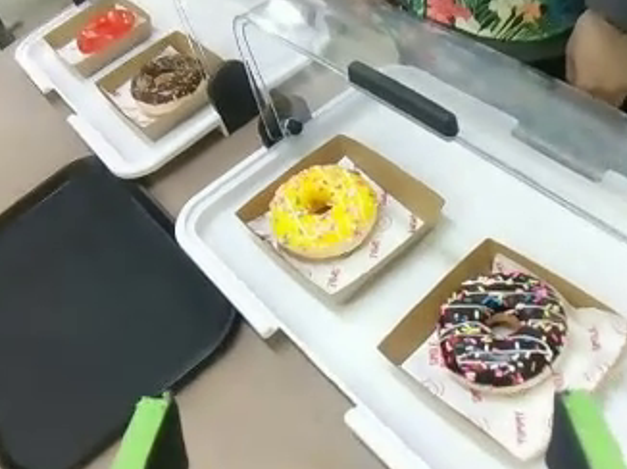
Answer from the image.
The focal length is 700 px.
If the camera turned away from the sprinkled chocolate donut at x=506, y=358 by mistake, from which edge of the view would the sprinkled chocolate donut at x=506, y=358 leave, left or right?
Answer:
Right.
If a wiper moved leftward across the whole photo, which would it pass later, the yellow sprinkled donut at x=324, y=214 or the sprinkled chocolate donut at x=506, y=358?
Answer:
The yellow sprinkled donut.
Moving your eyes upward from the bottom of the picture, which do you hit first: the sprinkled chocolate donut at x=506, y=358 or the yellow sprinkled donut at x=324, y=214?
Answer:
The sprinkled chocolate donut.
